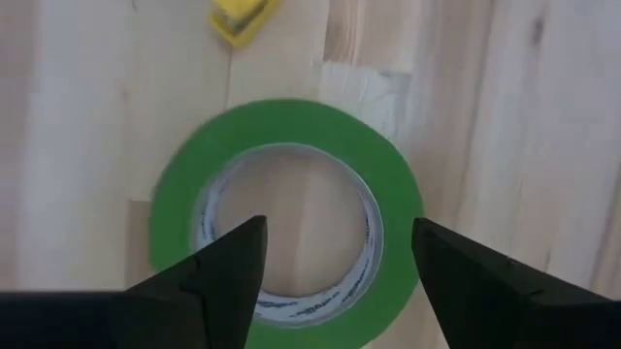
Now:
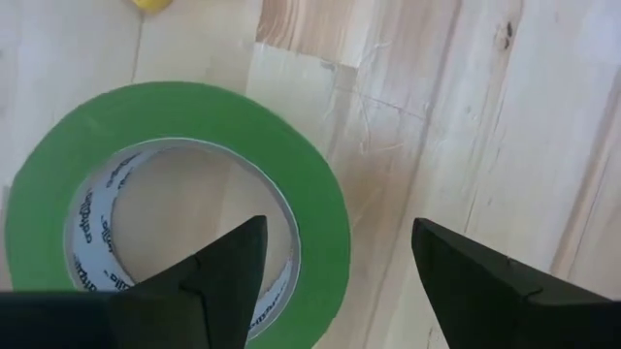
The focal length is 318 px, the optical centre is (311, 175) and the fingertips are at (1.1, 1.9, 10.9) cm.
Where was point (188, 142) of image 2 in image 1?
[283, 146]
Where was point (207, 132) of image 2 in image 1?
[298, 136]
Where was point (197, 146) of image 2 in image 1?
[291, 149]
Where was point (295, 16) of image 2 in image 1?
[354, 35]
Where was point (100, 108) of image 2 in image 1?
[215, 127]
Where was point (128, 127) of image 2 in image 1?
[237, 140]
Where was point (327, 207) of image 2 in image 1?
[402, 188]
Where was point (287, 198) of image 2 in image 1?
[367, 183]
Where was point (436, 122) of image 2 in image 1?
[481, 113]
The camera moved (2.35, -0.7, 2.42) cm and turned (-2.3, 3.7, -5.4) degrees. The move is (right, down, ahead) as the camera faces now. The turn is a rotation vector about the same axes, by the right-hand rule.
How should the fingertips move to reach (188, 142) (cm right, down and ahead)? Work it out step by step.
In image 1: (283, 146)
Lens distortion: small
Without the rotation = (283, 146) rotated by (2.3, -3.7, 5.4) degrees = (266, 129)
Shift in x = 266 - 188 = 78 px
Pixels from centre = 266 - 311 = -45 px
Depth = (focal length * move right - pixels from centre * move ahead) / shift = (318 * 2.35 - (-45) * 2.42) / 78 = (747.3 - (-108.9)) / 78 = 856.2 / 78 = 11.0 cm
Right of the camera = (x - centre x) * depth / focal length = (188 - 311) * 11.0 / 318 = -4.3 cm
Down from the camera = (y - centre y) * depth / focal length = (142 - 175) * 11.0 / 318 = -1.1 cm
From the fingertips = (right, down, depth) - fingertips = (-4.3, -1.1, 11.0) - (1.1, 1.9, 10.9) = (-5.4, -3.0, 0.1) cm
Is that point where the fingertips would close? no
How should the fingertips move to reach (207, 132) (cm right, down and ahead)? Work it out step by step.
In image 1: (298, 136)
Lens distortion: small
Without the rotation = (298, 136) rotated by (2.3, -3.7, 5.4) degrees = (282, 121)
Shift in x = 282 - 207 = 75 px
Pixels from centre = 282 - 311 = -29 px
Depth = (focal length * move right - pixels from centre * move ahead) / shift = (318 * 2.35 - (-29) * 2.42) / 75 = (747.3 - (-70.18)) / 75 = 817.48 / 75 = 10.9 cm
Right of the camera = (x - centre x) * depth / focal length = (207 - 311) * 10.9 / 318 = -3.6 cm
Down from the camera = (y - centre y) * depth / focal length = (132 - 175) * 10.9 / 318 = -1.5 cm
From the fingertips = (right, down, depth) - fingertips = (-3.6, -1.5, 10.9) - (1.1, 1.9, 10.9) = (-4.7, -3.4, 0.0) cm
Is that point where the fingertips would close? no
